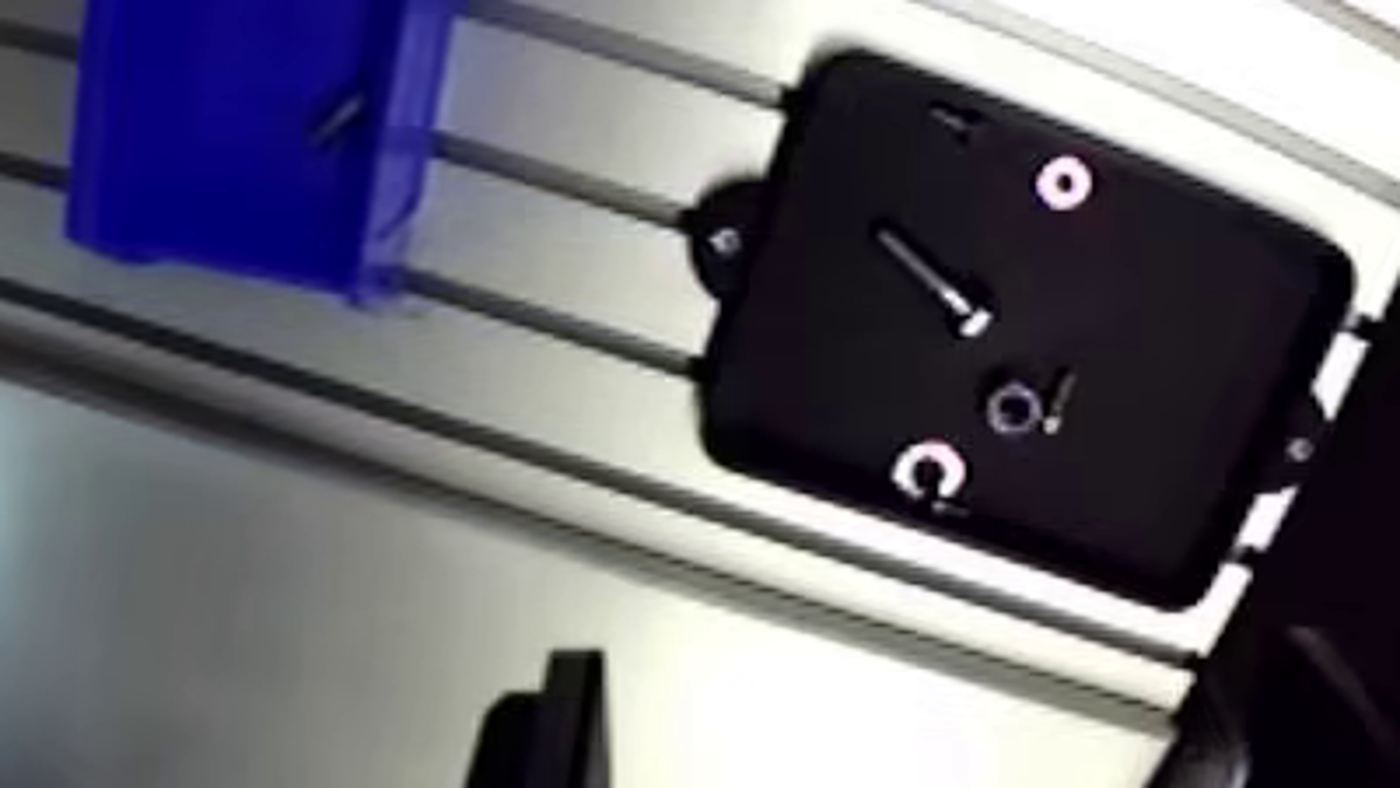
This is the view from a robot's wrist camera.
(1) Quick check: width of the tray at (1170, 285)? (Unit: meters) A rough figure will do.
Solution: Approx. 0.15m.
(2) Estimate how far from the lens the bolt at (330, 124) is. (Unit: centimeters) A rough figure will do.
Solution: Approx. 43cm.
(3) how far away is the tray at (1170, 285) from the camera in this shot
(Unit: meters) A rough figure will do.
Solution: Approx. 0.44m.
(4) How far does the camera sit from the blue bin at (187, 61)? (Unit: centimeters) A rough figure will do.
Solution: Approx. 42cm.
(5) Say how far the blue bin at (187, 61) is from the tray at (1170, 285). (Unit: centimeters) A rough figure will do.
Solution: Approx. 35cm.
